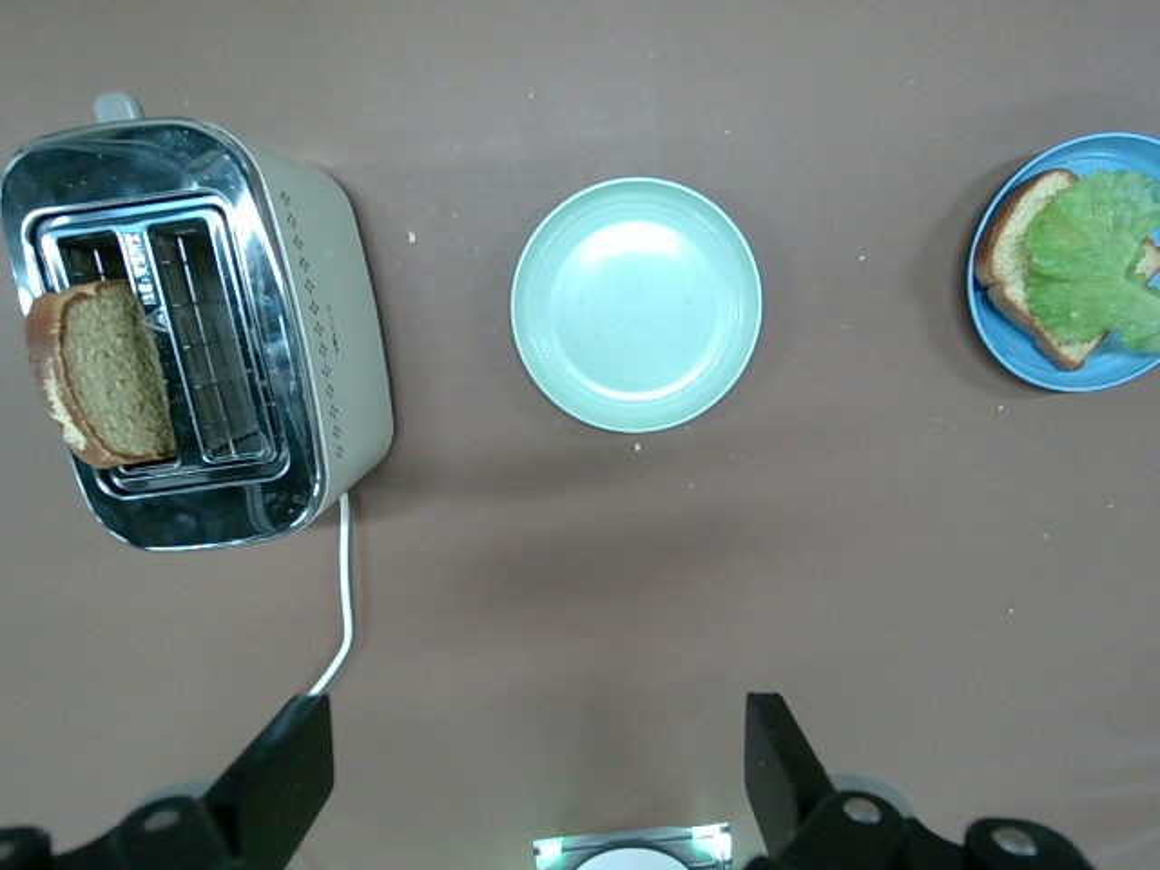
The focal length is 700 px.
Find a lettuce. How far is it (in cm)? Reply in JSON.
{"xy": [1084, 240], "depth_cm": 51.7}
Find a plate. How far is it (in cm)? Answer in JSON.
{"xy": [638, 281], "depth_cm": 56.8}
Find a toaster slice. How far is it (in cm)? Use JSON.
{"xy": [95, 357], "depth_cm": 38.3}
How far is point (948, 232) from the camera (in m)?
0.57
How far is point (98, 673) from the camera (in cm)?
65.1
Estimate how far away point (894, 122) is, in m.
0.55
